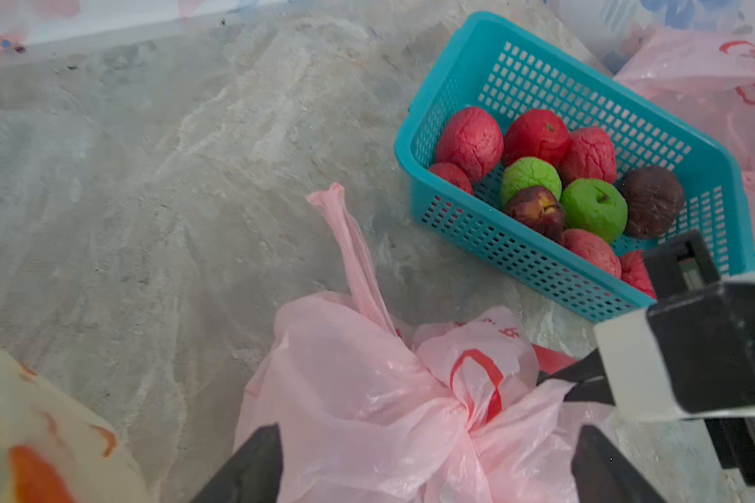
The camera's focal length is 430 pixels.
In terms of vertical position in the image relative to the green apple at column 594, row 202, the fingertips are further down.
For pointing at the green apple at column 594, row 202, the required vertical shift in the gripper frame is down.
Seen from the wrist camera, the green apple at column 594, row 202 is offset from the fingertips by 16.9 centimetres to the right.
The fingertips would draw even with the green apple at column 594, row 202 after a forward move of 32.8 centimetres.
